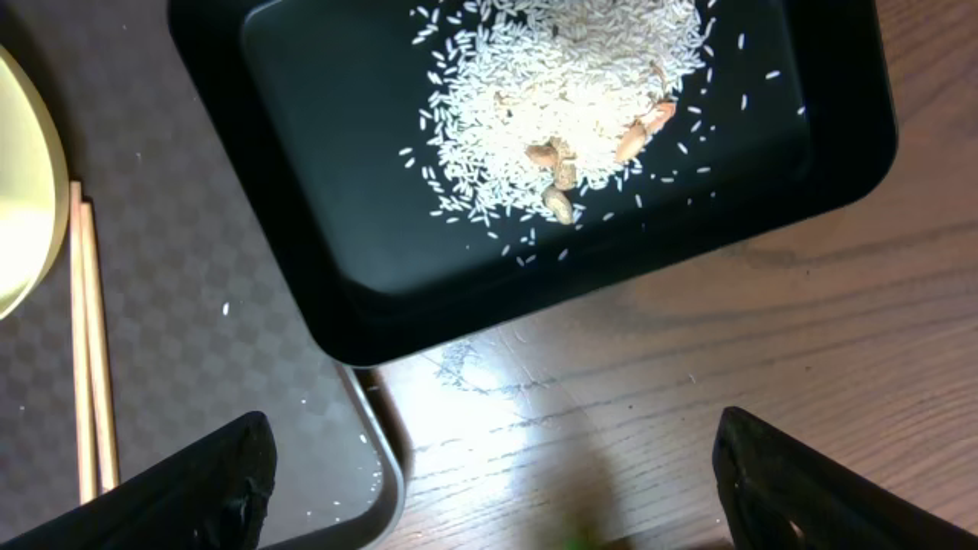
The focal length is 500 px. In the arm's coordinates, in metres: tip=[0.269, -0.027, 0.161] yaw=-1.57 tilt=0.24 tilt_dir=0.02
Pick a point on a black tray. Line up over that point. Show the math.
Black tray: pixel (307, 67)
Going straight down, the gripper lands at: (487, 277)
Gap right in the image ≈ -0.087 m
Gap up in the image ≈ 0.104 m
Image right, in the arm's axes = (cos(yaw), sin(yaw)) = (cos(-1.57), sin(-1.57)) = (0.001, -1.000)
Image up, in the arm's axes = (-sin(yaw), cos(yaw)) = (1.000, 0.001)
Move = gap right * image right + gap up * image up = -0.087 * (0.001, -1.000) + 0.104 * (1.000, 0.001) = (0.104, 0.087) m
Target = tip + move = (0.269, -0.027) + (0.104, 0.087) = (0.373, 0.060) m
Length of the move = sqrt(0.104^2 + 0.087^2) = 0.136 m
Lined up to begin with (within 0.02 m)? 0.136 >= 0.02, so no
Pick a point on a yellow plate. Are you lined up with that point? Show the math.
Yellow plate: pixel (32, 153)
Going straight down, the gripper lands at: (487, 277)
Gap right in the image ≈ -0.225 m
Gap up in the image ≈ 0.063 m
Image right, in the arm's axes = (cos(yaw), sin(yaw)) = (cos(-1.57), sin(-1.57)) = (0.001, -1.000)
Image up, in the arm's axes = (-sin(yaw), cos(yaw)) = (1.000, 0.001)
Move = gap right * image right + gap up * image up = -0.225 * (0.001, -1.000) + 0.063 * (1.000, 0.001) = (0.063, 0.225) m
Target = tip + move = (0.269, -0.027) + (0.063, 0.225) = (0.332, 0.198) m
Length of the move = sqrt(0.063^2 + 0.225^2) = 0.234 m
Lined up (within 0.02 m)? 0.234 >= 0.02, so no
